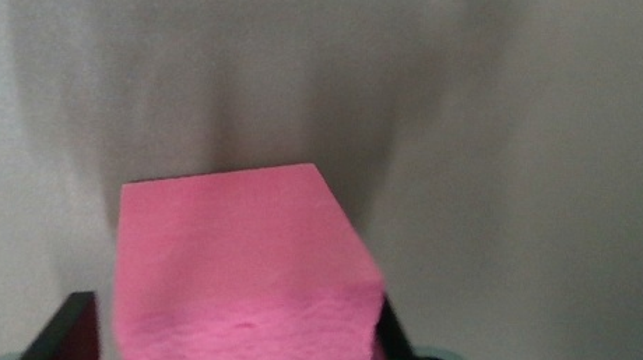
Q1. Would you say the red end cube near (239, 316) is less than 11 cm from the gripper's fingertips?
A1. yep

